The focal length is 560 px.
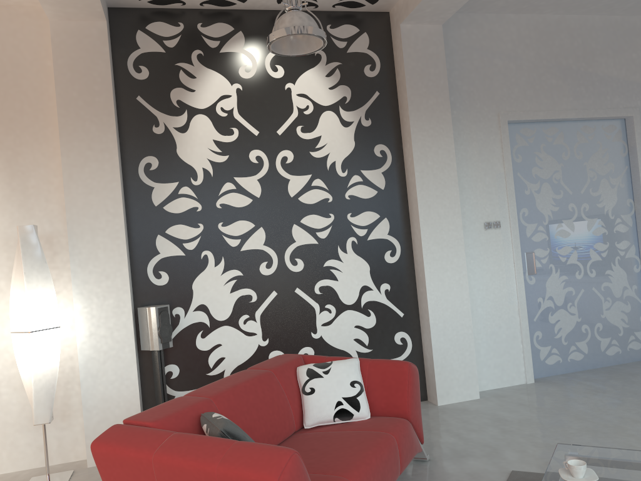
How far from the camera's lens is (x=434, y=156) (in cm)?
484

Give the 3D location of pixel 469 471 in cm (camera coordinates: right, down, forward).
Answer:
(90, 139, 335)

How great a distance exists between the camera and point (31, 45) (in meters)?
4.26

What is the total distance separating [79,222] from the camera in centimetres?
411

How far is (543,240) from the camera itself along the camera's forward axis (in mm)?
5402

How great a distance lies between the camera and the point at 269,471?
197 cm

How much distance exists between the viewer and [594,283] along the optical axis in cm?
553

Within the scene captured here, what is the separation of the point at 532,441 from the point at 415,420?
971 millimetres

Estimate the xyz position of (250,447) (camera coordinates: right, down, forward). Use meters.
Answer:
(-0.27, 0.79, 2.11)

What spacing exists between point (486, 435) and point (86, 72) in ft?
13.0

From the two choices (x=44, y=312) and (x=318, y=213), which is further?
(x=318, y=213)

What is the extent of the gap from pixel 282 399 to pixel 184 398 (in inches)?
25.7

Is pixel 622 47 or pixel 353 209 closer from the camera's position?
pixel 353 209

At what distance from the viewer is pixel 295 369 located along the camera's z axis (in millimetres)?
3509

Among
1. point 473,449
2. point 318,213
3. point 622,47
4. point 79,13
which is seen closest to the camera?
point 473,449

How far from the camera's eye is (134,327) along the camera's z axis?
424cm

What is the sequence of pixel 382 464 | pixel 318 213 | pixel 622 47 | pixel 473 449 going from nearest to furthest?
pixel 382 464 → pixel 473 449 → pixel 318 213 → pixel 622 47

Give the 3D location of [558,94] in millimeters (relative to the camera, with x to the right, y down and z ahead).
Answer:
(2323, -1419, 5413)

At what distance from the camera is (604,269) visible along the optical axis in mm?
5559

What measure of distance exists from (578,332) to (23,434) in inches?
195

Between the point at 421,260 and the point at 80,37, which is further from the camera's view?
the point at 421,260

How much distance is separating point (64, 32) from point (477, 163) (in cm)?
362

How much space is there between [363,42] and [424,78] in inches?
24.9
